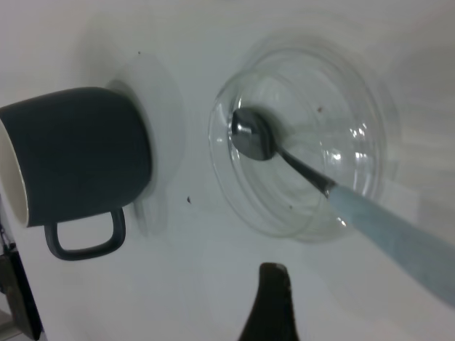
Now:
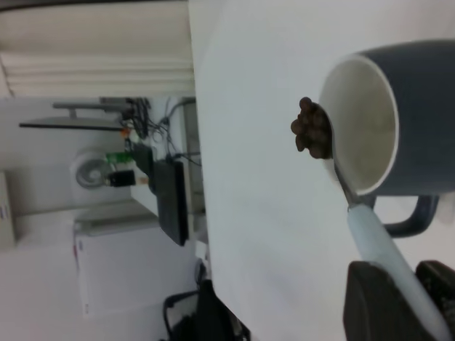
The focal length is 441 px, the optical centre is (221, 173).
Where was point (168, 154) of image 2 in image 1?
[5, 246]
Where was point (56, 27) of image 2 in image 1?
out of view
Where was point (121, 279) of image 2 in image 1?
out of view
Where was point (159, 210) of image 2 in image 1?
[10, 308]
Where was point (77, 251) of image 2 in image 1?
out of view
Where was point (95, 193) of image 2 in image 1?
out of view
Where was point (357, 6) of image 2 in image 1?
[58, 76]
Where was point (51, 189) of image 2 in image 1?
out of view
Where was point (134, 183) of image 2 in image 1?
out of view
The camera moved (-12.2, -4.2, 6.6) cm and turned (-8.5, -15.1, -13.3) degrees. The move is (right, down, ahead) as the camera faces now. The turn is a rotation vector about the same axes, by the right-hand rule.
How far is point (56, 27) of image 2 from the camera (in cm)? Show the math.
Match in image 1: out of view, so can't triangulate
Depth ≈ 73.6 cm
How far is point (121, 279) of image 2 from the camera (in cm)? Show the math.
Match in image 1: out of view, so can't triangulate
Depth ≈ 288.8 cm
